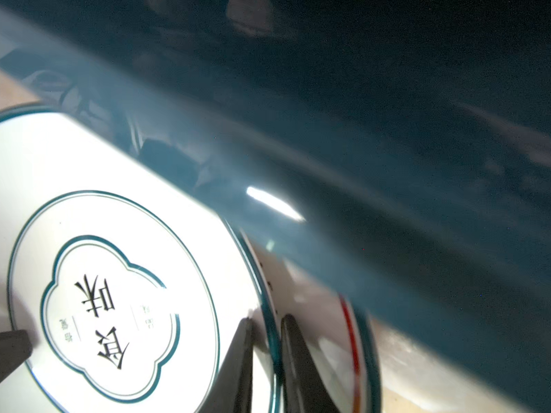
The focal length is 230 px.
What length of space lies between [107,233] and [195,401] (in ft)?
0.290

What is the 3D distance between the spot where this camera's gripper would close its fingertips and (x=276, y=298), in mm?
12

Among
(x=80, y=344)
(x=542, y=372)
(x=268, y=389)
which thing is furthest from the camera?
(x=80, y=344)

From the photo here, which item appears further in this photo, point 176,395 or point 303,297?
point 176,395

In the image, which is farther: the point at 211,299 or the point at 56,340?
the point at 56,340

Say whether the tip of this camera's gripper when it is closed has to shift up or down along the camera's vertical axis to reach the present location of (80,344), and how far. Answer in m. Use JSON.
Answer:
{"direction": "down", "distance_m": 0.026}

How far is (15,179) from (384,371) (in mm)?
194

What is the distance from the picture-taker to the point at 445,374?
0.292 feet

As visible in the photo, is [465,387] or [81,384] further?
[81,384]

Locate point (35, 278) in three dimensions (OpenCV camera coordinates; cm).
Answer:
(-13.6, 3.8, 12.7)

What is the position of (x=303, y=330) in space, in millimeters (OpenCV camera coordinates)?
(11, 47, 97)

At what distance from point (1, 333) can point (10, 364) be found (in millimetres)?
17

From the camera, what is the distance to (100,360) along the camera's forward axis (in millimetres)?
128

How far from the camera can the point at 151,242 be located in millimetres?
107

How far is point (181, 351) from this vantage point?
113mm

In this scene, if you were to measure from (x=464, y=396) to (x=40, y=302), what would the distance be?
20.7cm

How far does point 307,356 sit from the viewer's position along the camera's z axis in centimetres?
7.2

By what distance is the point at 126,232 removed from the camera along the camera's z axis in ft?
0.359

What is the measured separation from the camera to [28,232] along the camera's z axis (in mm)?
122

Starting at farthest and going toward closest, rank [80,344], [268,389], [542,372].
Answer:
[80,344] > [268,389] > [542,372]

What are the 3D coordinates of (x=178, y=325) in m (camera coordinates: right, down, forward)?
(-0.046, 0.053, 0.111)

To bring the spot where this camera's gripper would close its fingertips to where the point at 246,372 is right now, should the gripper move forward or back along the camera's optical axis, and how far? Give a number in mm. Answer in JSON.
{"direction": "back", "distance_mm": 25}

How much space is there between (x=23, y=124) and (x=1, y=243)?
0.067 metres

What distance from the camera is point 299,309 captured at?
9.7 centimetres

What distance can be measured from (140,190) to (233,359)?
7.7 centimetres

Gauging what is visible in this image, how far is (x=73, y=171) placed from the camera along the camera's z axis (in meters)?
0.109

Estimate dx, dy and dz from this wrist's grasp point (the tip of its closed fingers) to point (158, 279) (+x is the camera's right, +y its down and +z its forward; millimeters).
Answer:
(-51, -14, 13)
